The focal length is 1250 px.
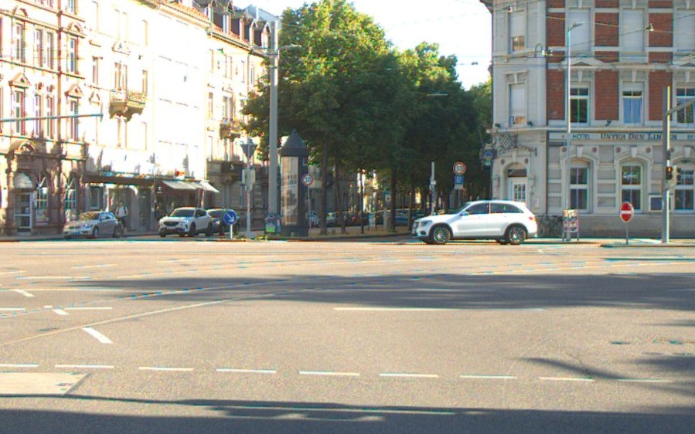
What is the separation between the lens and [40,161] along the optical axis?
230 feet

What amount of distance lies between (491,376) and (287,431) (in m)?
3.23

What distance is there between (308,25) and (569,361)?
57679 mm

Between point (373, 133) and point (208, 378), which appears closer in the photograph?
point (208, 378)

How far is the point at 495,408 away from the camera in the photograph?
917 cm

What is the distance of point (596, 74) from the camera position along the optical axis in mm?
58528

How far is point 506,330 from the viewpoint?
14.4 m

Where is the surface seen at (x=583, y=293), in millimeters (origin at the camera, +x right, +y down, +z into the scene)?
(3717, 1148, 19969)

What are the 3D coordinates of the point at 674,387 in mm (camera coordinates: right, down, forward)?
(2695, 1345, 10489)

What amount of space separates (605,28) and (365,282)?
39.8 meters

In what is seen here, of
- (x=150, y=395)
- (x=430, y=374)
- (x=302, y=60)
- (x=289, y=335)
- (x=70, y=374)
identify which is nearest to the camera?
(x=150, y=395)

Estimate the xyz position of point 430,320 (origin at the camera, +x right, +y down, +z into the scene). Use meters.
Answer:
(1.01, 1.21, 15.34)

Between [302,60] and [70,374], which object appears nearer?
[70,374]

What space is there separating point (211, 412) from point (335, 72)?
60.6 meters

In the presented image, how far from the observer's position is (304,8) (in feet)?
232

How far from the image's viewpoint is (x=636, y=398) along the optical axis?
9834 mm

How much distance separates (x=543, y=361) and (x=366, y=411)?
352 cm

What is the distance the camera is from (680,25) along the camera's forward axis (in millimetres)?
58954

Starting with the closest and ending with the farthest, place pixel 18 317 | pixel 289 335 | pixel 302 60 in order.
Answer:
pixel 289 335, pixel 18 317, pixel 302 60

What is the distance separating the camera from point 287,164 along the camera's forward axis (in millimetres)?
65141

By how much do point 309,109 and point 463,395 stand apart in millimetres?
58374

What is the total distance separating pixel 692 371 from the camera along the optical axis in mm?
11488

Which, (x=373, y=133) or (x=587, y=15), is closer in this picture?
(x=587, y=15)
